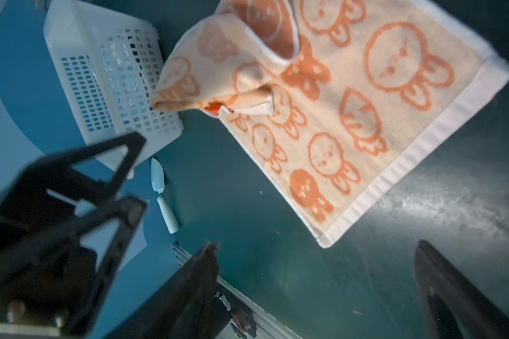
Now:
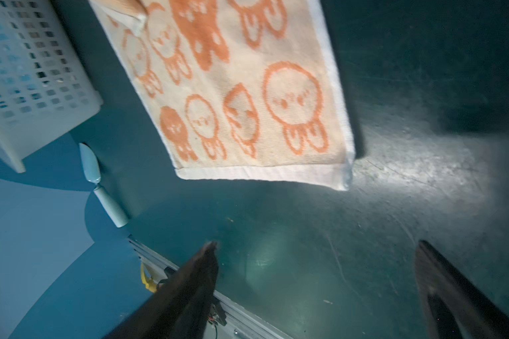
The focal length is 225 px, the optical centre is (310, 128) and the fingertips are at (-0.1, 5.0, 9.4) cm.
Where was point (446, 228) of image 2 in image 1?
[453, 246]
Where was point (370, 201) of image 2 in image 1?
[396, 223]
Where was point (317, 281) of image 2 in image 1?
[349, 291]
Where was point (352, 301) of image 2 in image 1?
[378, 312]
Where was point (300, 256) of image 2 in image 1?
[334, 267]
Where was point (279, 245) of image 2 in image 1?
[316, 256]
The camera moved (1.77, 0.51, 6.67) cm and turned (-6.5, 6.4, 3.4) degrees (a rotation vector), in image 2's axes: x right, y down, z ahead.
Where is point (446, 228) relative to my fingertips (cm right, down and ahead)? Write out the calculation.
Same point in image 1: (453, 246)
Lens distortion: small
Corrected for the turn = (453, 246) rotated by (6.5, -6.4, -3.4) degrees = (420, 202)
Shift in x = 420 - 446 = -26 px
Pixels from centre = 420 - 310 = 110 px
Depth = (focal length * move right - pixels from centre * move ahead) / shift = (225 * 1.77 - 110 * 6.67) / (-26) = (398.25 - 733.7) / (-26) = -335.45 / (-26) = 12.9 cm
Right of the camera ≈ 7.8 cm
Down from the camera ≈ 5.4 cm
Offset = (right, down, depth) - fingertips = (7.8, 5.4, 12.9) - (-0.1, 5.0, 9.4) = (7.9, 0.4, 3.5) cm
If I closed now, would that point be between the fingertips? no
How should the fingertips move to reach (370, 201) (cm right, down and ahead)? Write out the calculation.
Same point in image 1: (396, 223)
Lens distortion: small, but non-square pixels can throw off triangulation
Depth ≈ 15.8 cm
Right of the camera ≈ 4.2 cm
Down from the camera ≈ 4.8 cm
Offset = (right, down, depth) - fingertips = (4.2, 4.8, 15.8) - (-0.1, 5.0, 9.4) = (4.3, -0.2, 6.4) cm
If I closed now, would that point be between the fingertips? no
